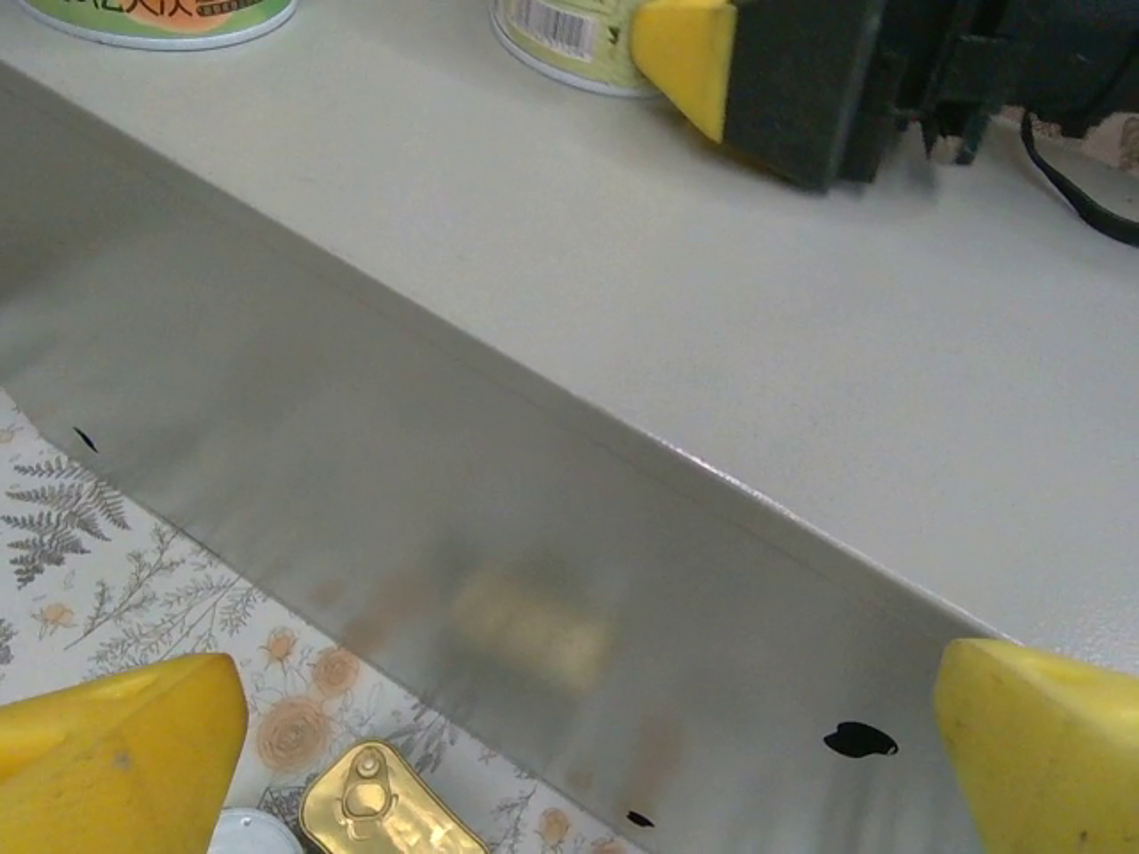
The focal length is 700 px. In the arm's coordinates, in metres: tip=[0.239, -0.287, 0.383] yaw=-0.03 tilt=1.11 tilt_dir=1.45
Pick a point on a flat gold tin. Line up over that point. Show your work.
Flat gold tin: pixel (383, 810)
Where the gripper would land: (568, 716)
Gap right in the image ≈ -0.048 m
Gap up in the image ≈ 0.029 m, ignoring height (the point only appears below the landing spot because of the viewpoint)
Image right, in the arm's axes = (cos(yaw), sin(yaw)) = (cos(-0.03), sin(-0.03)) = (1.000, -0.030)
Image up, in the arm's axes = (-sin(yaw), cos(yaw)) = (0.030, 1.000)
Move = gap right · image right + gap up · image up = -0.048 · (1.000, -0.030) + 0.029 · (0.030, 1.000) = (-0.047, 0.030) m
Target = tip + move = (0.239, -0.287) + (-0.047, 0.030) = (0.192, -0.257) m
Length of the move = √((-0.047)² + 0.030²) = 0.056 m
Already lined up (within 0.02 m)? 0.056 ≥ 0.02, so no
